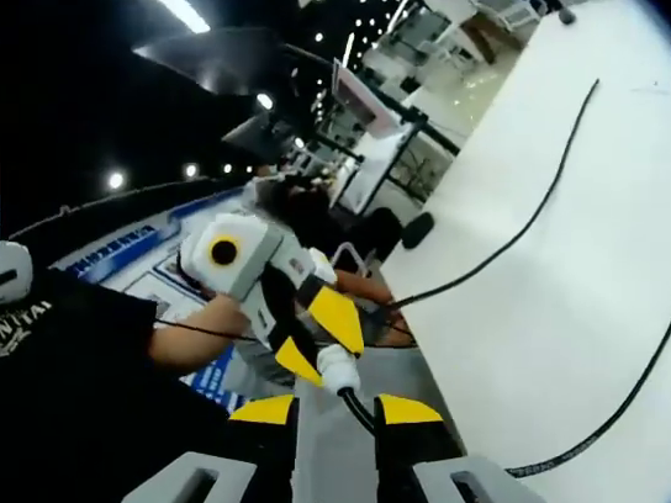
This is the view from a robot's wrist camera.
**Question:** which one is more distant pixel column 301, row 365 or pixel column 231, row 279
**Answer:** pixel column 231, row 279

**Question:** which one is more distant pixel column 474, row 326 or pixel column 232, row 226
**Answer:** pixel column 474, row 326

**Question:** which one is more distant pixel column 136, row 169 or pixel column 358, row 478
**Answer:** pixel column 136, row 169

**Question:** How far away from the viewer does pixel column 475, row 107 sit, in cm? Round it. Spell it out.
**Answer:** two hundred thirteen centimetres

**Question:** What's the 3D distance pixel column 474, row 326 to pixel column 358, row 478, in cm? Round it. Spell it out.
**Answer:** twenty-five centimetres

